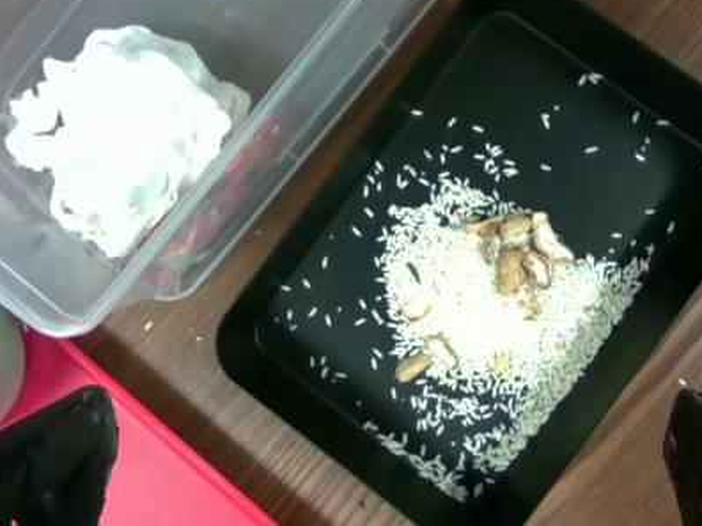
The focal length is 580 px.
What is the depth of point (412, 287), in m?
0.332
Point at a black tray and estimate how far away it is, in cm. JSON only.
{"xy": [523, 39], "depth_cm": 33.7}
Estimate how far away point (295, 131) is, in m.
0.327
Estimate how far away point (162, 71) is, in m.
0.303
